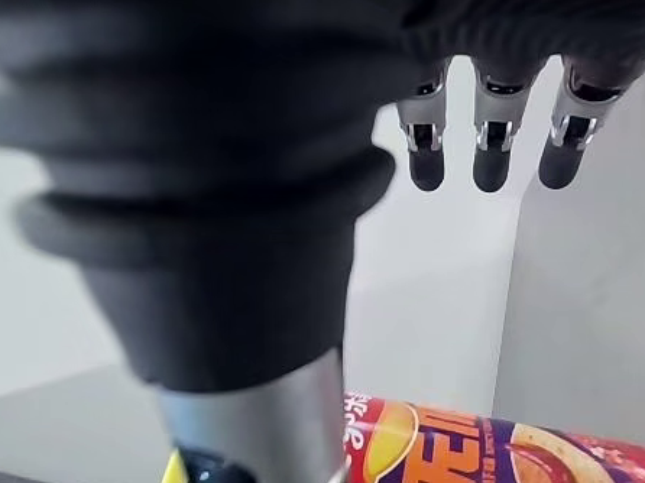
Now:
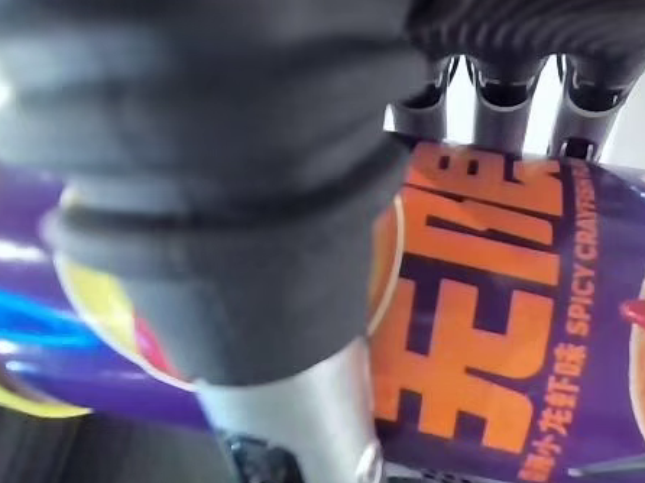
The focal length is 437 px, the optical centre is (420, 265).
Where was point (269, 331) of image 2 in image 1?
on the gripper
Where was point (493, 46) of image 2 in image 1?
on the gripper
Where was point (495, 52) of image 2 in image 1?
on the gripper
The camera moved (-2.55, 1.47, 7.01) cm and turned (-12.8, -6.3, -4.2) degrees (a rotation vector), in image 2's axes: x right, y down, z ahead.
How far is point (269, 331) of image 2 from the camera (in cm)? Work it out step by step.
Same point in image 1: it moves with the camera, so can't triangulate
Estimated depth ≈ 5.4 cm
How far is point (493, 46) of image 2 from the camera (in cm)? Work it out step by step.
Same point in image 1: it moves with the camera, so can't triangulate
Estimated depth ≈ 7.0 cm
